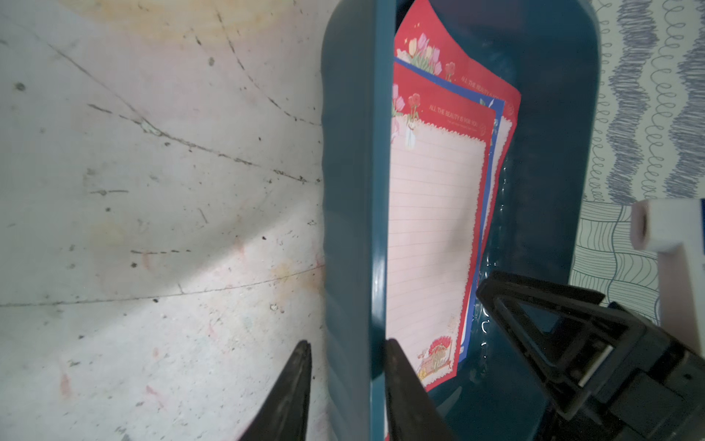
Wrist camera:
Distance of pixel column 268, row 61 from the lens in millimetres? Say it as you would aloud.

one hundred twenty-four millimetres

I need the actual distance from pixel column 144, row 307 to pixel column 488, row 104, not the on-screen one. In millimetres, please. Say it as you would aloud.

two hundred seventy-six millimetres

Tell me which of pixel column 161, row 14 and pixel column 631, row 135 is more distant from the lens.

pixel column 631, row 135

